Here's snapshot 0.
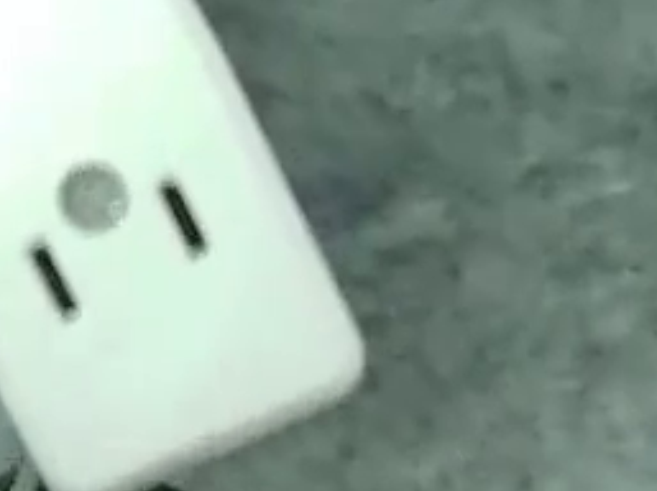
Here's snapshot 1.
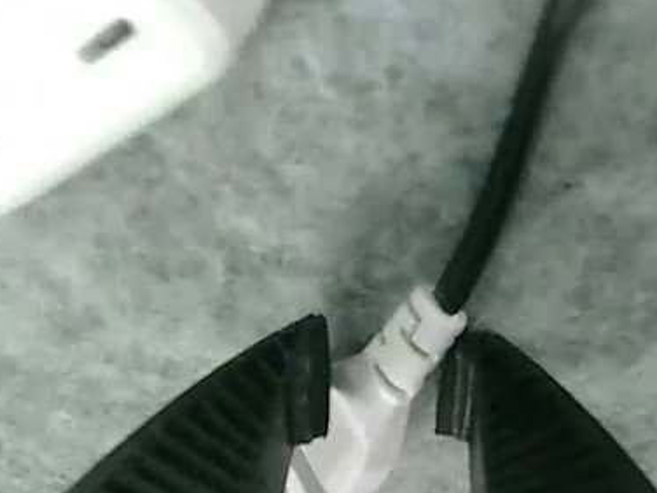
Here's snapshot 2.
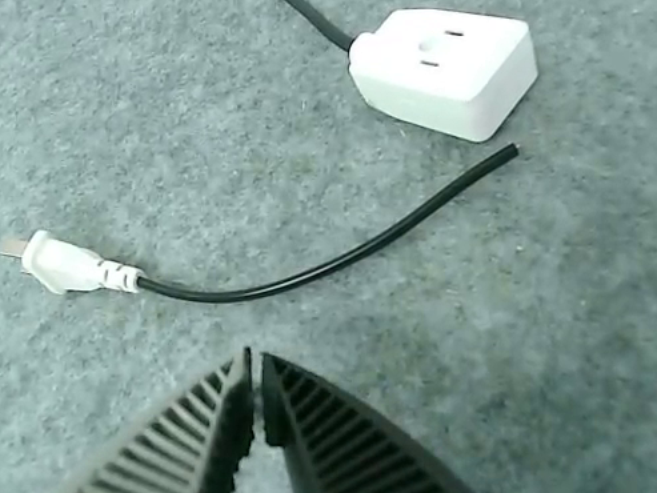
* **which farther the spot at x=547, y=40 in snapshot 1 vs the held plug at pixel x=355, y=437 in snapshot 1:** The held plug at pixel x=355, y=437 in snapshot 1
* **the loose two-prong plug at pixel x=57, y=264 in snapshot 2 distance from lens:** 20.3 cm
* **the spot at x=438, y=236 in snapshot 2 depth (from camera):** 17.1 cm
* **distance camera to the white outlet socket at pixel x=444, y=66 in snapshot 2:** 16.8 cm
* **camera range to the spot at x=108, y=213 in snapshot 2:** 22.0 cm
